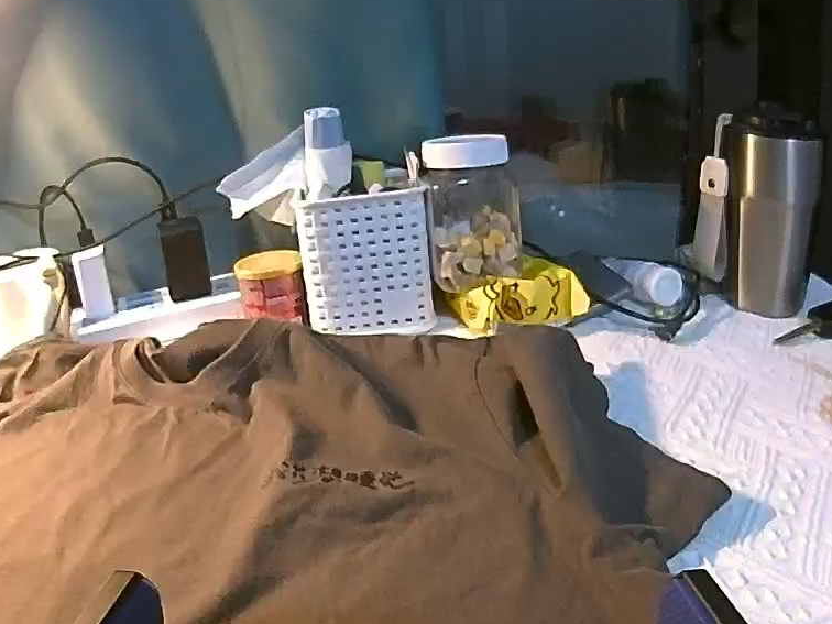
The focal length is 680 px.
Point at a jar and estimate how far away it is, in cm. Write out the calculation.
Location: (472, 207)
Opposite edges: (457, 135), (485, 283)
Size in pixels = √((485 − 457)² + (283 − 135)²) = 151 px
Actual size ≈ 11.1 cm
Depth = focal length × actual size ÷ size in pixels = 680 × 11.1 ÷ 151 = 50.0 cm
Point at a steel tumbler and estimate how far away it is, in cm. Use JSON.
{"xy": [775, 218], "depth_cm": 45.9}
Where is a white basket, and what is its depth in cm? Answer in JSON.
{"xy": [368, 262], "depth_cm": 49.2}
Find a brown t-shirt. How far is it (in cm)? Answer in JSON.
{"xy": [329, 581], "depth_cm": 28.5}
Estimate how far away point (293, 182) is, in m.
0.514
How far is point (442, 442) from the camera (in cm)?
36.4
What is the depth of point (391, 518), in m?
0.315
